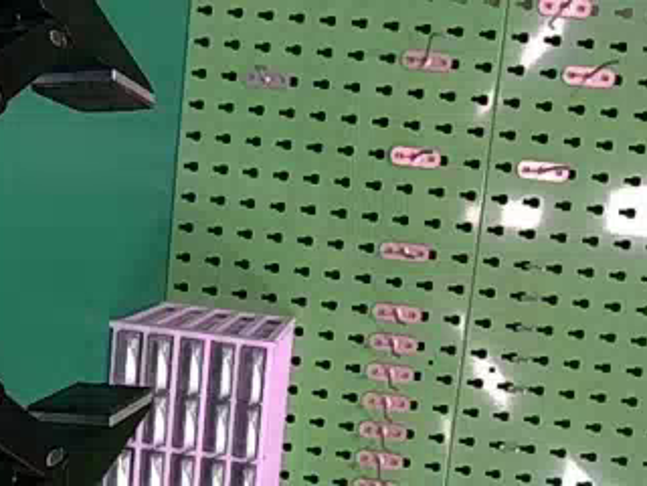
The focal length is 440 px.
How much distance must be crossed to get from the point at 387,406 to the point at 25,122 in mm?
610

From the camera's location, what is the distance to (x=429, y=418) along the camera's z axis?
2.299ft

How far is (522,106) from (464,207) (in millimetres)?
178

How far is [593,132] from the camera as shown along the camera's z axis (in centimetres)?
64.4

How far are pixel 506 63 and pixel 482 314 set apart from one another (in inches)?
15.43

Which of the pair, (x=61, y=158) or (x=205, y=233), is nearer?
(x=61, y=158)

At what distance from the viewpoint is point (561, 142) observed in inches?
25.58

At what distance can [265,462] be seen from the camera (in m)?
0.610

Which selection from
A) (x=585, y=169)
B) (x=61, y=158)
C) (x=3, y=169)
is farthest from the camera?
(x=585, y=169)

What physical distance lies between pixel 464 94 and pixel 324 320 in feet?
1.378

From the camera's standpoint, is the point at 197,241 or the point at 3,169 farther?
the point at 197,241

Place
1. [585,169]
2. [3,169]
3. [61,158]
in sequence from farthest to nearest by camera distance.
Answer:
[585,169], [61,158], [3,169]

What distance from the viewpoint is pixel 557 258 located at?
661mm

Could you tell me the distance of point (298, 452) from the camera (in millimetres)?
731

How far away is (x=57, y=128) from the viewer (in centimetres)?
45.7

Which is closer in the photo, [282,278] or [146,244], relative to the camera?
[146,244]

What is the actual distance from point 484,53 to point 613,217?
1.062 ft

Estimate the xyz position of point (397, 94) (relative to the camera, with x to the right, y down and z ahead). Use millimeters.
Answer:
(116, -232, 676)

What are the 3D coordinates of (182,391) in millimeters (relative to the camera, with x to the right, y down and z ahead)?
(-185, 197, 588)

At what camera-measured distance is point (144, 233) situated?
64.7cm

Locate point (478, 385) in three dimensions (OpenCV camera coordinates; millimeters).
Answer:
(261, 240, 717)

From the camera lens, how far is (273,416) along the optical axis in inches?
25.01

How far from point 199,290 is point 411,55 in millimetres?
506
